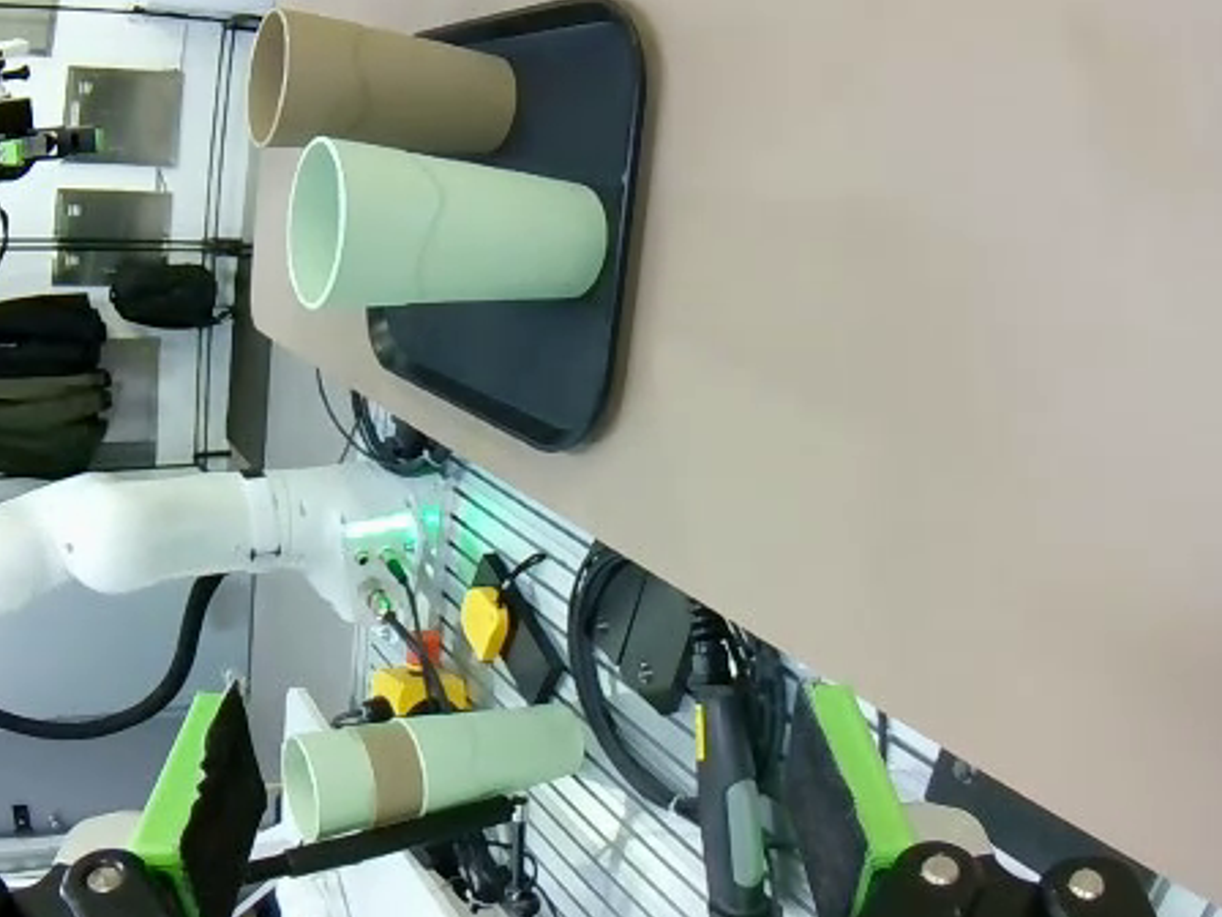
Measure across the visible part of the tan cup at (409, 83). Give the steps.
True size ≈ 16.9 cm
Opposite edges: (252, 76), (514, 88)
Size in the image = √((514 - 252)² + (88 - 76)²) = 262 px
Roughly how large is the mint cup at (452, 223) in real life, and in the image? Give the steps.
True size ≈ 17.4 cm
Opposite edges: (287, 223), (606, 223)
Size in the image = 606 - 287 = 319 px
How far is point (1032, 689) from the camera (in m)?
0.32
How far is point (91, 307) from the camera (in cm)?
397.2
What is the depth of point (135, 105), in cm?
397.7
